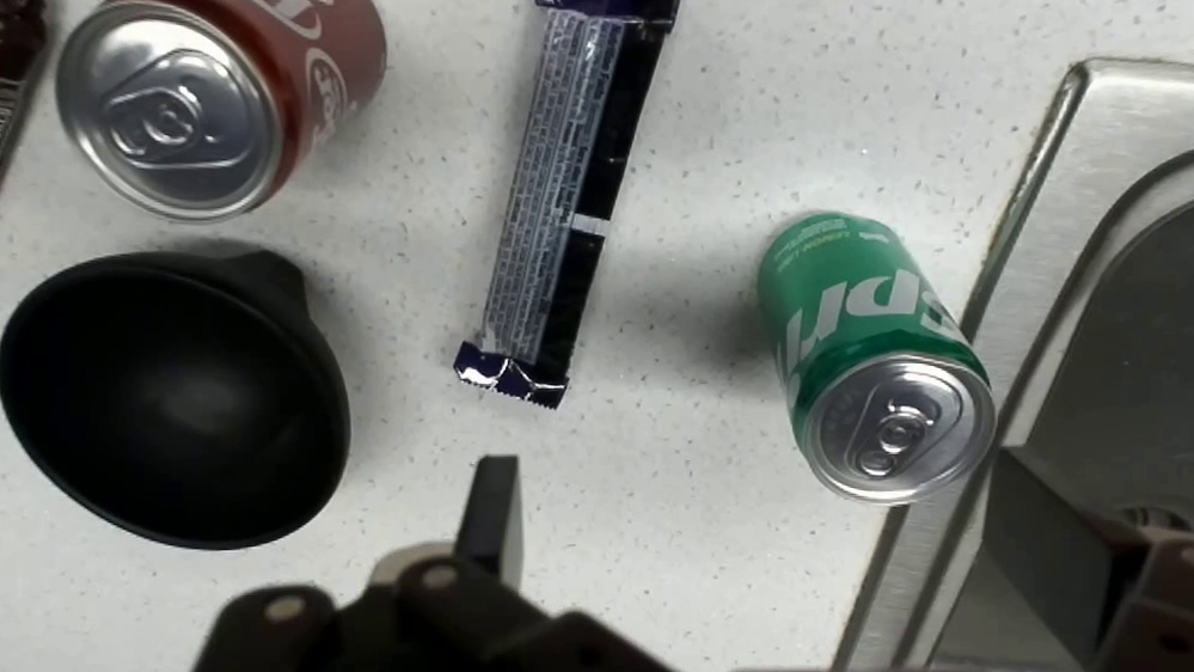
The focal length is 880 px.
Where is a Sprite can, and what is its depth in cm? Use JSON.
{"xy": [859, 325], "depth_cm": 24.7}
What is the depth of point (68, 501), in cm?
41.3
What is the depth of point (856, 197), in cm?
32.0
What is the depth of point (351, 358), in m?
0.37
